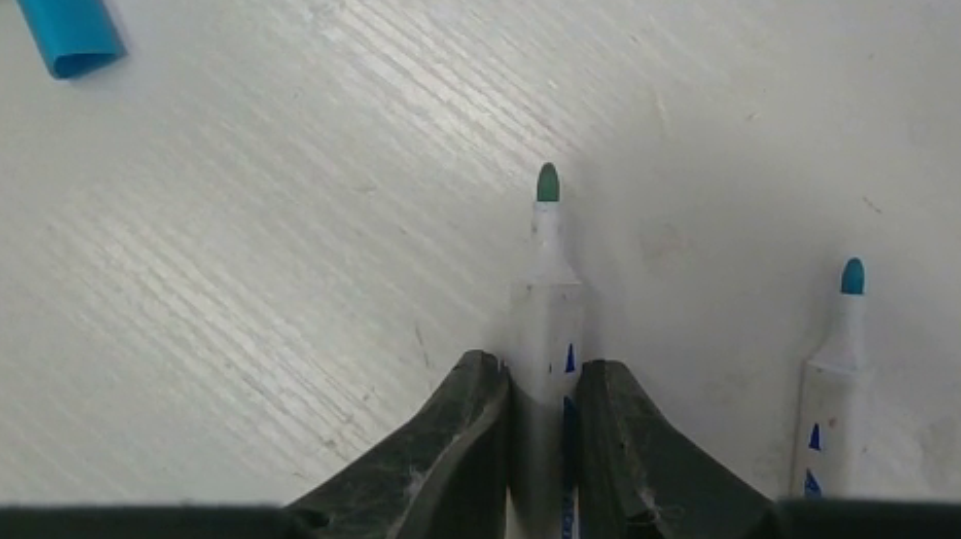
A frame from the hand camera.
**Please indicate whether the teal-tipped pen at column 836, row 387 is to the left or right of the robot's gripper in the image.**
right

**From the camera's view, does the teal-tipped pen at column 836, row 387 sit to the right or to the left of the green-tipped pen at column 550, row 408?**
right

